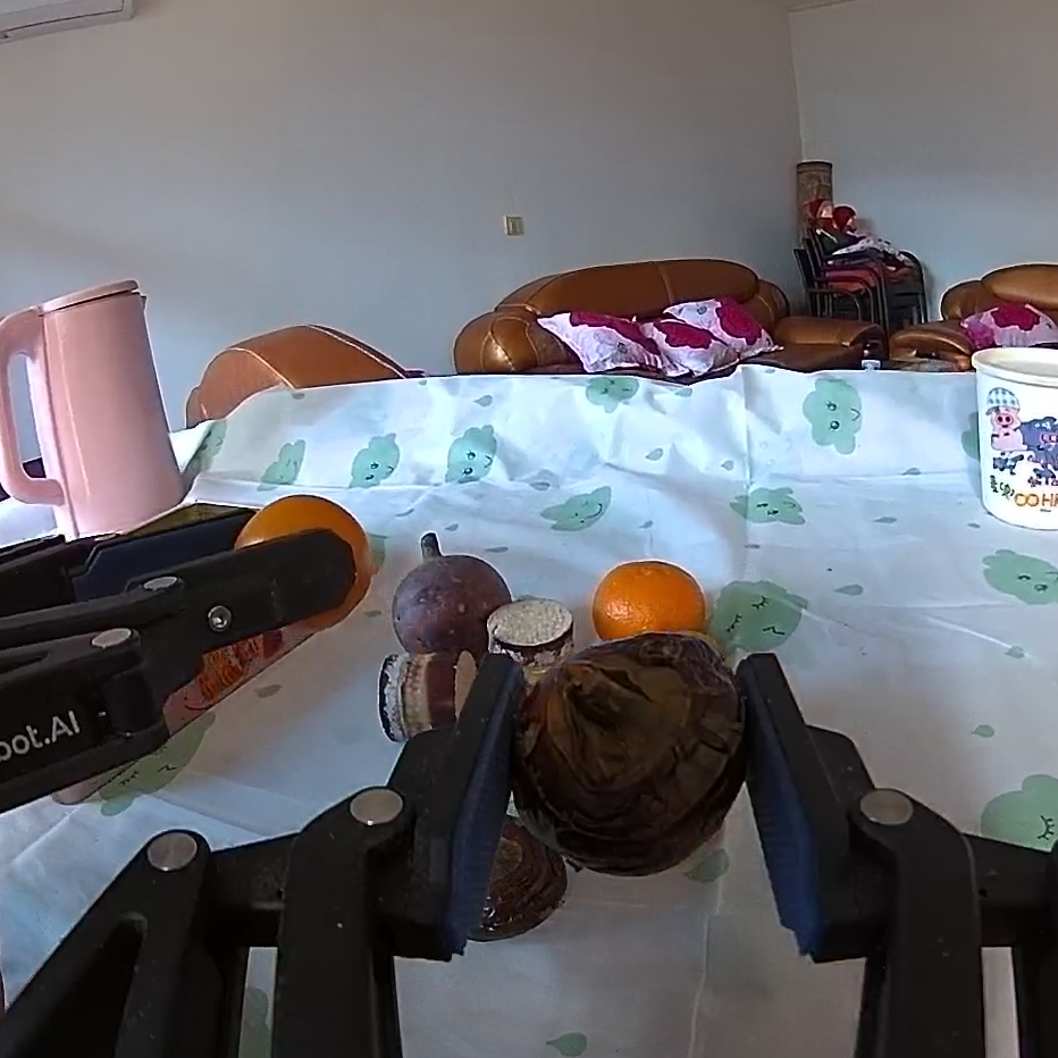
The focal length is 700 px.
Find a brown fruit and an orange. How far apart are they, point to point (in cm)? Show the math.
Brown fruit: at (630, 764), depth ≈ 9.4 cm
Orange: at (644, 595), depth ≈ 27.9 cm
Gap across the image ≈ 0.7 cm
Depth gap = 27.9 - 9.4 = 18.5 cm
Straight-line distance = √(gap across the image² + depth gap²) = √(0.7² + 18.5²) = 18.5 cm
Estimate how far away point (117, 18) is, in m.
1.581
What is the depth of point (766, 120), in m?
4.191
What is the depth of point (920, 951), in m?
0.050
